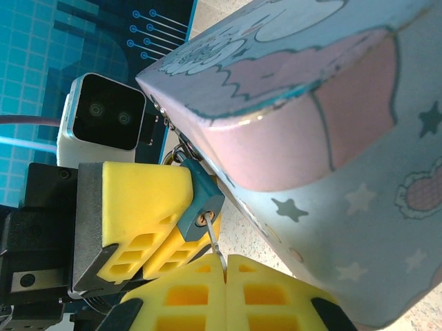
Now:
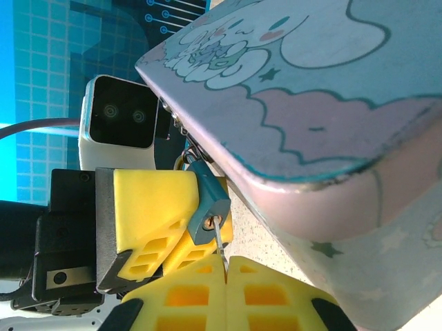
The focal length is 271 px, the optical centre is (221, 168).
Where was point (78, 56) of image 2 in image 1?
[56, 71]
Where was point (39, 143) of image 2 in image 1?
[4, 154]
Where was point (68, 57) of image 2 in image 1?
[46, 72]
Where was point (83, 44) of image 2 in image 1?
[62, 61]
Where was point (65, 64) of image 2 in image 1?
[41, 78]
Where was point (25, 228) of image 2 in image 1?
out of view
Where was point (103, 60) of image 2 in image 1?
hidden
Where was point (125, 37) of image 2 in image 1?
[105, 58]
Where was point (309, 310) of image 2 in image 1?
on the gripper
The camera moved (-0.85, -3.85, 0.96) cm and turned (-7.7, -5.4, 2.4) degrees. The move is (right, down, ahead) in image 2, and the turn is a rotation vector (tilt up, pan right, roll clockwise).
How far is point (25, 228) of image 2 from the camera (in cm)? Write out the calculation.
Same point in image 1: out of view, so can't triangulate
Depth: about 18.8 cm
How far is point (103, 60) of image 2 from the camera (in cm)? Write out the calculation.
Same point in image 1: hidden, so can't triangulate
Depth: about 65.5 cm
